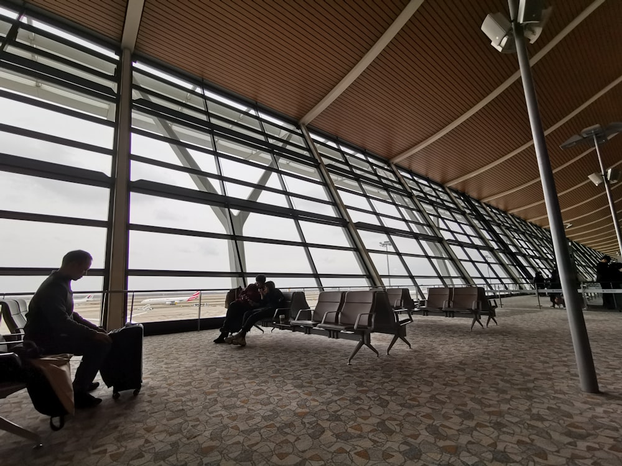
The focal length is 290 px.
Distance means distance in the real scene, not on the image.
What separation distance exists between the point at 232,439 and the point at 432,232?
1301 cm

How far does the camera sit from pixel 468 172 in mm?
16906

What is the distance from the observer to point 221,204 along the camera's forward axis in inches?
305

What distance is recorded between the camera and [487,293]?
14023 mm

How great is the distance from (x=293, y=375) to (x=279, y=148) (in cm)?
869

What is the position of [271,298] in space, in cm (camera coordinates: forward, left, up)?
(552, 76, -126)

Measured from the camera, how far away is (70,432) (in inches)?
79.0

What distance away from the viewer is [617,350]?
383cm

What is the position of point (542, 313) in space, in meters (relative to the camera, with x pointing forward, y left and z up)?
(8.58, -6.93, -2.41)

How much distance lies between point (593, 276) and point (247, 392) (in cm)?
4066

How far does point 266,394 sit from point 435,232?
12404mm

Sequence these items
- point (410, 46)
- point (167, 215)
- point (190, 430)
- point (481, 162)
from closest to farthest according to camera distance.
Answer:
point (190, 430) → point (167, 215) → point (410, 46) → point (481, 162)

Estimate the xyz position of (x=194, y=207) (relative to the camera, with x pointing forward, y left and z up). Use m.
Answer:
(7.40, 2.99, 0.65)

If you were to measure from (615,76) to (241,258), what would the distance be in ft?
51.0

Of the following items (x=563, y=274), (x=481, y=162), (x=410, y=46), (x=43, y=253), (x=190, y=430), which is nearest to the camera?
(x=190, y=430)

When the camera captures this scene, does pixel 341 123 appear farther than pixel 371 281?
Yes

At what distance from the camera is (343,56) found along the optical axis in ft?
30.5

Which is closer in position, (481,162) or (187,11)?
(187,11)

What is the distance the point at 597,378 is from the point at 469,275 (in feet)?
35.4

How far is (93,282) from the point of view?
5.53 meters

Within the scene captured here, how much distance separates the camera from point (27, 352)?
1918 mm

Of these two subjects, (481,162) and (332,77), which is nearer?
(332,77)

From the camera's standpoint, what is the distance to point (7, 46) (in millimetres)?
6285
